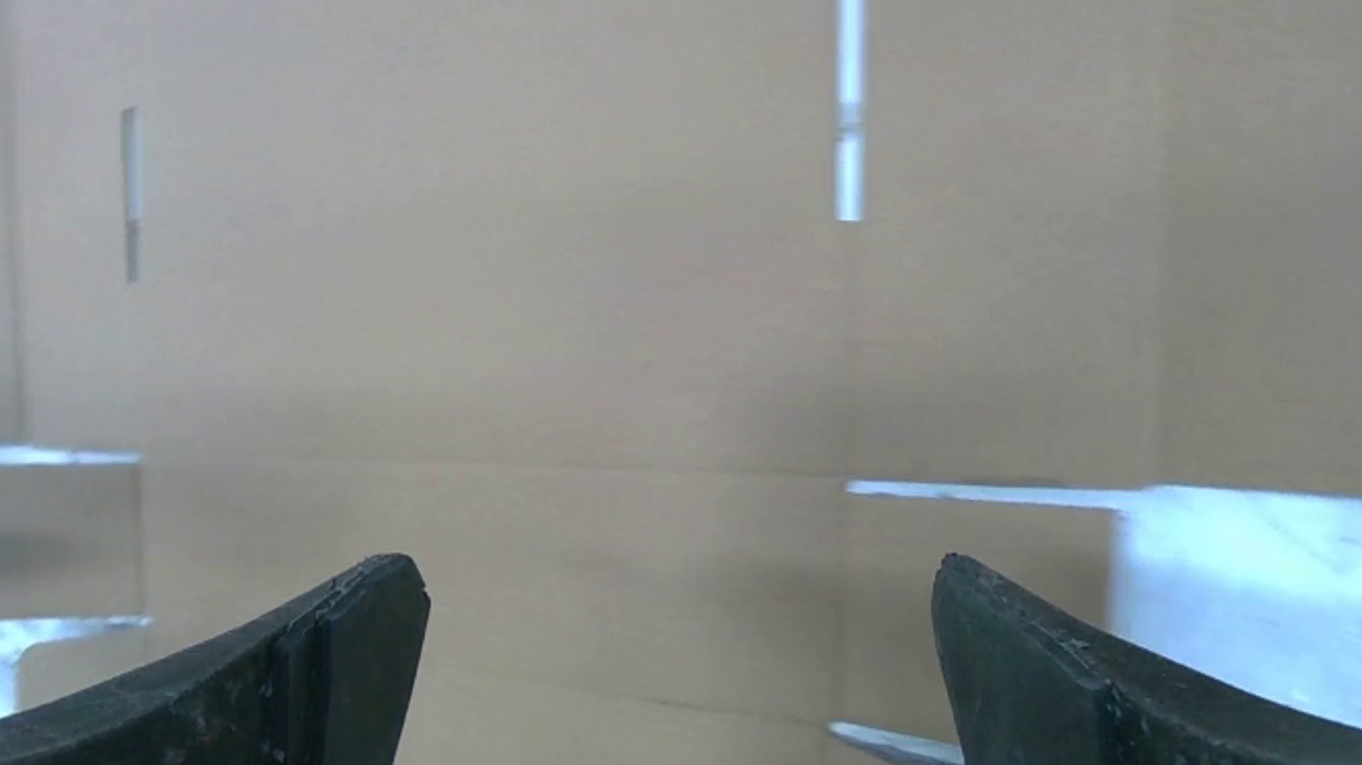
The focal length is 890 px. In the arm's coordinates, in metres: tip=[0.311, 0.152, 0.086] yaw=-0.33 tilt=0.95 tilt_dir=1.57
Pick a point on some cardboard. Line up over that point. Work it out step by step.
Cardboard: pixel (47, 519)
Spot straight below the gripper: (807, 542)
Gap right in the picture ~ -0.304 m
Gap up in the picture ~ 0.002 m
Picture right, in the arm's axes = (cos(yaw), sin(yaw)) = (cos(-0.33), sin(-0.33)) = (0.946, -0.324)
Picture up, in the arm's axes = (-sin(yaw), cos(yaw)) = (0.324, 0.946)
Move = gap right * picture right + gap up * picture up = -0.304 * (0.946, -0.324) + 0.002 * (0.324, 0.946) = (-0.287, 0.100) m
Target = tip + move = (0.311, 0.152) + (-0.287, 0.100) = (0.024, 0.252) m
Length of the move = sqrt((-0.287)**2 + 0.100**2) = 0.304 m
Already lined up (within 0.02 m)? 0.304 >= 0.02, so no
